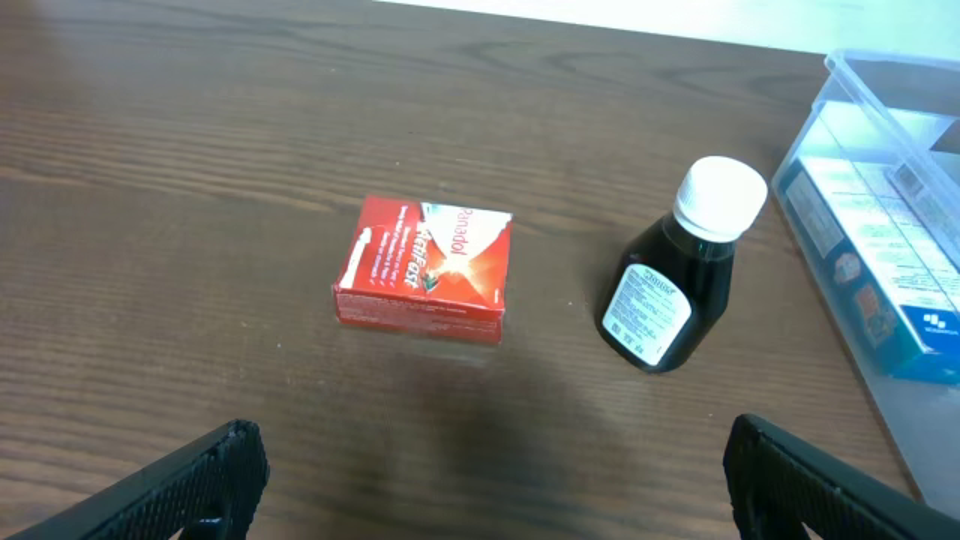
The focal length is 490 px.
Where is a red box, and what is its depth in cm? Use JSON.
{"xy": [422, 282], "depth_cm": 24.3}
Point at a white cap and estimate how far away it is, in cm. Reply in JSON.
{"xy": [722, 195], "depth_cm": 18.3}
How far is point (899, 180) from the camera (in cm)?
27.1
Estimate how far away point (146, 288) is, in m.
0.26
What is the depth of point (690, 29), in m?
0.55
